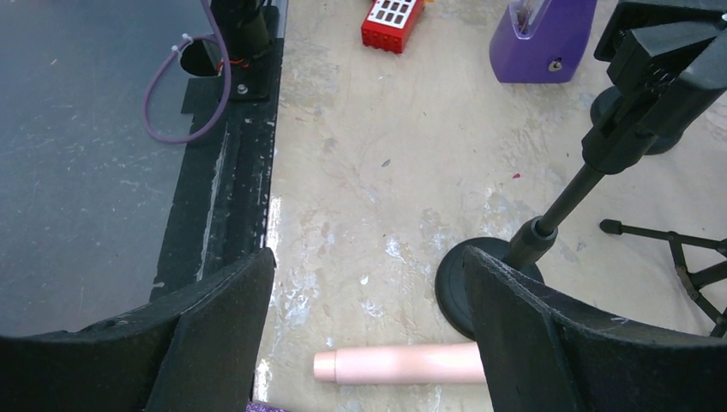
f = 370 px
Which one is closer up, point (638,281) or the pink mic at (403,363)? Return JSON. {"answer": "pink mic at (403,363)"}
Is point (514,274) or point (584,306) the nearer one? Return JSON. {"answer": "point (584,306)"}
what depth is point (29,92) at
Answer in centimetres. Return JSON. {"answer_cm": 51.7}
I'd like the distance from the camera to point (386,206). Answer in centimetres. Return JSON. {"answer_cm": 43.3}
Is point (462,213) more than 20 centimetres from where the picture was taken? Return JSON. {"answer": true}
